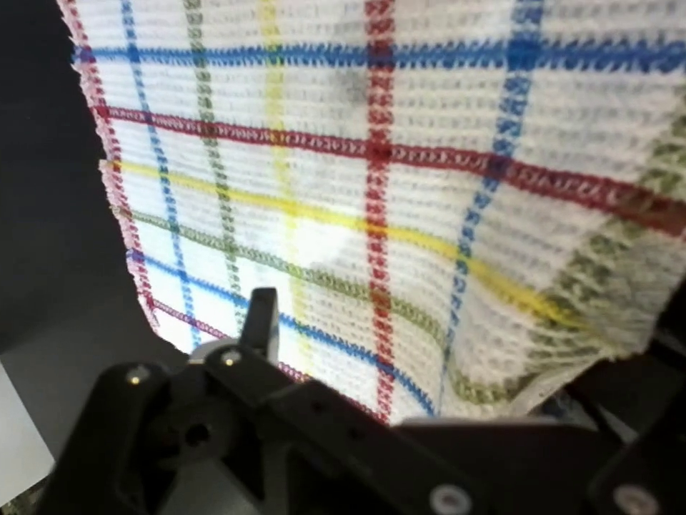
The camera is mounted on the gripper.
> Given 300mm, is the towel located at (321, 179) nearer the camera than that? Reply YES or NO.
YES
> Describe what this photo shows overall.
A white woven cloth with a grid of red, blue, yellow and green stripes fills much of the view, over a dark surface. Black mechanical gripper parts with visible screws reach in along the bottom. Part of something flat and white shows at the lower left edge.
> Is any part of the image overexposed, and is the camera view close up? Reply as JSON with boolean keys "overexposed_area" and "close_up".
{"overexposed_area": true, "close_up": true}
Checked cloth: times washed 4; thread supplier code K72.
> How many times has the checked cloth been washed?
4 times
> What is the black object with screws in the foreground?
A robot gripper
